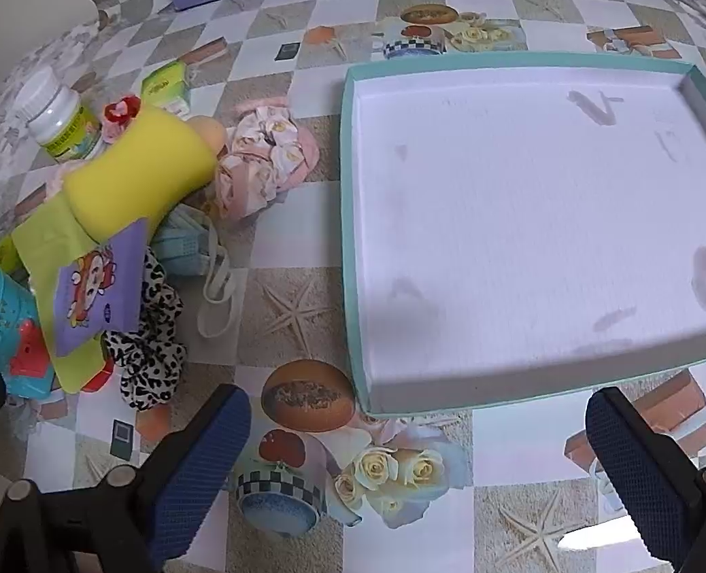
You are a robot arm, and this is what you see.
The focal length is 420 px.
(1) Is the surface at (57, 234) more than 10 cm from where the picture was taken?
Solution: Yep.
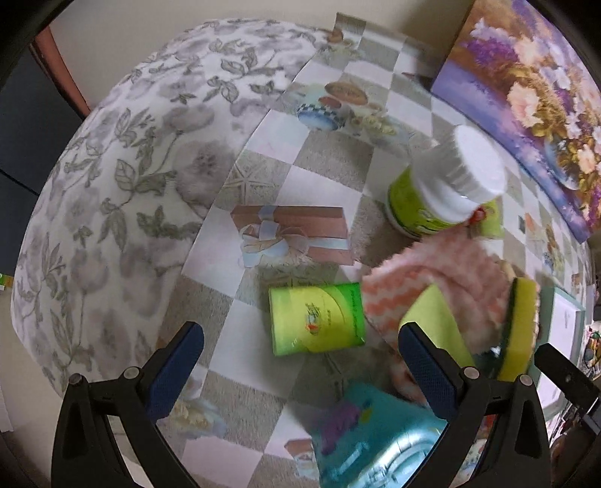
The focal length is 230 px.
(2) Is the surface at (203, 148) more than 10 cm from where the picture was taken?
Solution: Yep.
